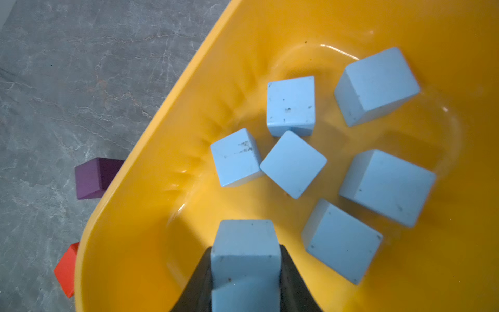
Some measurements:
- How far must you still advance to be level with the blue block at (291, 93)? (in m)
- Something like 0.055 metres.
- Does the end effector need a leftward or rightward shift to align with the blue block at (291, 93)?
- Right!
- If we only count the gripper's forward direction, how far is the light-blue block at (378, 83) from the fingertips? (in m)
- Estimated 0.045 metres.
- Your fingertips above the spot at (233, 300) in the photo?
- Yes.
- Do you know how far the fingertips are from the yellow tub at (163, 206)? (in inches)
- Around 3.3 inches, I'd say.
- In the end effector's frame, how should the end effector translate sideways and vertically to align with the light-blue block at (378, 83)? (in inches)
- It's 3.0 inches right and 3.0 inches up.
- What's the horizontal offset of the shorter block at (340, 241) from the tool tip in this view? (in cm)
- Probably 5.3 centimetres right.
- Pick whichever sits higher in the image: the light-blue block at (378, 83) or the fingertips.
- In the image, the light-blue block at (378, 83) appears higher than the fingertips.
